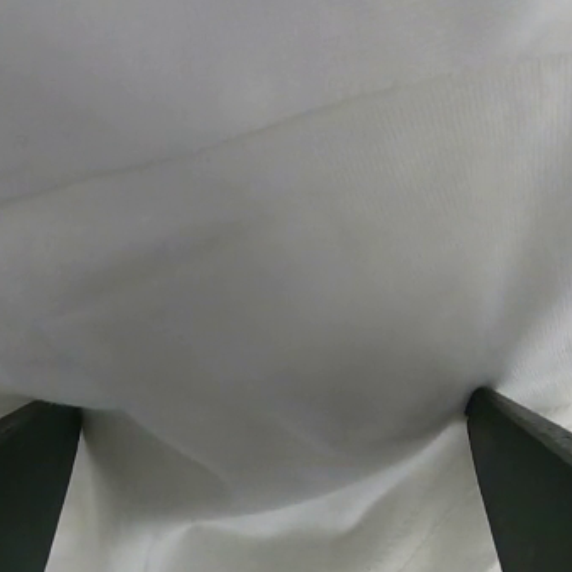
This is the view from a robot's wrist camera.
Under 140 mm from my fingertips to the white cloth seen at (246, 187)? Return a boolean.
true
